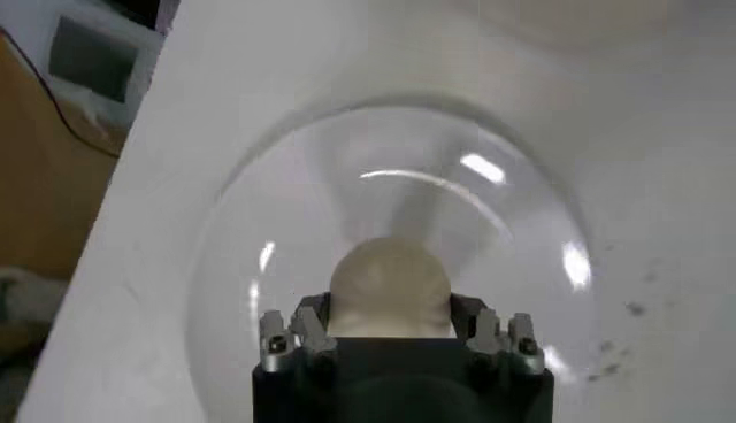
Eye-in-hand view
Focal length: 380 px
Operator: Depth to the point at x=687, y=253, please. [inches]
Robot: ~12.8 in
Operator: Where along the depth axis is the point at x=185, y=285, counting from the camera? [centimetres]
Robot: ~28.5 cm
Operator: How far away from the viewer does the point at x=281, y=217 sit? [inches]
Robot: ~11.6 in
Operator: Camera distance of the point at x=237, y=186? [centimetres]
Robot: ~28.1 cm
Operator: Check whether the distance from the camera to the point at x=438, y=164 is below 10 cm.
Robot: no
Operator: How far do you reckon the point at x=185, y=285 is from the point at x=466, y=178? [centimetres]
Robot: ~23.2 cm
